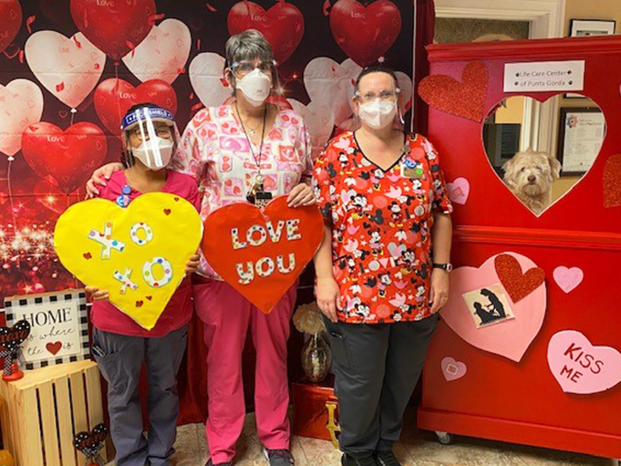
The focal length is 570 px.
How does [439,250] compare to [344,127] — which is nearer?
[439,250]

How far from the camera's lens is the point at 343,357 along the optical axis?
6.27ft

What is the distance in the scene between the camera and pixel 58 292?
2.10m

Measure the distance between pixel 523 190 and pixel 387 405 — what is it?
2.99 ft

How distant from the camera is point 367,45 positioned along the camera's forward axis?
7.75ft

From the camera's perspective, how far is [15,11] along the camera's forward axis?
6.54ft

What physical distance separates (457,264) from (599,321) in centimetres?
51

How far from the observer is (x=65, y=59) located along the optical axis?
2067 mm

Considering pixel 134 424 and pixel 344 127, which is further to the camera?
pixel 344 127

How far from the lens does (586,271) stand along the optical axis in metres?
1.96

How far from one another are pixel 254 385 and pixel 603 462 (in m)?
1.36

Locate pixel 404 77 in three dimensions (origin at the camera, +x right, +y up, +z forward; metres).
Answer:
(0.40, 0.66, 2.41)

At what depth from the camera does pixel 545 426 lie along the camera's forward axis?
2099mm

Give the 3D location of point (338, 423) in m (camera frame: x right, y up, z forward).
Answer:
(0.11, -0.73, 2.18)

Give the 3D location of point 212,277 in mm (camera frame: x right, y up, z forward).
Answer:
(-333, -153, 1928)

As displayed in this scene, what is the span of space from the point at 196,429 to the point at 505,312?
1.35 meters

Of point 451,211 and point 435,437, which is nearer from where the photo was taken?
point 451,211

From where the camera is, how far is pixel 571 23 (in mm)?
3205

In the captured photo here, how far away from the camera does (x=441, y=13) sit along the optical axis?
3.01 metres

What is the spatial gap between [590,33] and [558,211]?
182 centimetres

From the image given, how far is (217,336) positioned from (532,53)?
1.44 metres
